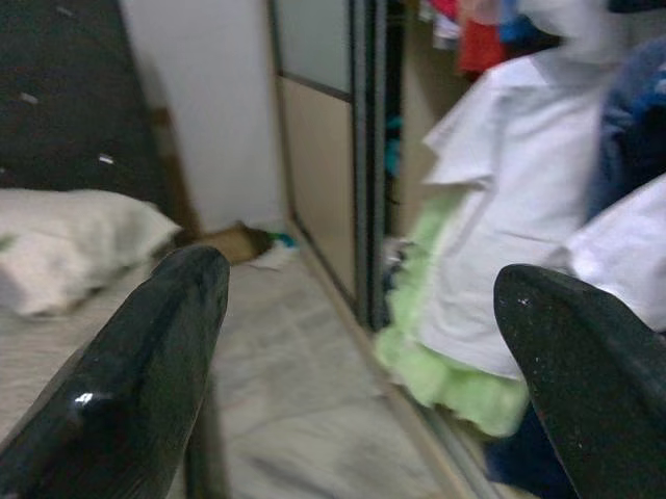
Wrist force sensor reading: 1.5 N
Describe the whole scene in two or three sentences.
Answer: A blurry indoor view shows a narrow strip of floor running between a pale cushion-like item on the left and an open wardrobe on the right. White, light green and dark blue clothes hang out of the wardrobe, and its sliding door has a beige lower panel. Two dark gripper fingers reach in from the bottom of the view.
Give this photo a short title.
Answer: Gripper facing an open wardrobe
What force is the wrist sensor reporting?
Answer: 1.5 N
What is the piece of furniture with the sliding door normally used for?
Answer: Storing clothes
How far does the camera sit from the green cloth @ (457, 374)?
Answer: ~29.1 inches
